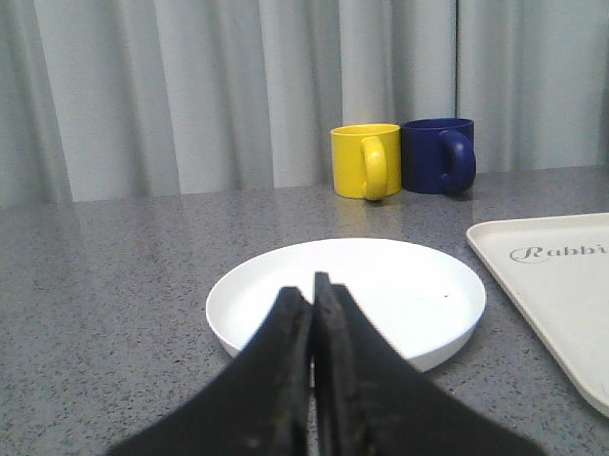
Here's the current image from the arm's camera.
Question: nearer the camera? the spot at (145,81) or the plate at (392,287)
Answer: Closer: the plate at (392,287)

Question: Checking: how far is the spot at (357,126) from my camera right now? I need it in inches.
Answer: Approximately 26.4in.

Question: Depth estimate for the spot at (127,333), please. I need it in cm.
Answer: Its depth is about 35.5cm.

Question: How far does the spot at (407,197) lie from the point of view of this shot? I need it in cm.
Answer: 60.9cm from the camera.

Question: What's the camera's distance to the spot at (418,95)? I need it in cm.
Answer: About 66.6cm.

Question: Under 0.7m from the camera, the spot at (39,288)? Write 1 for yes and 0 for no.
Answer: 1

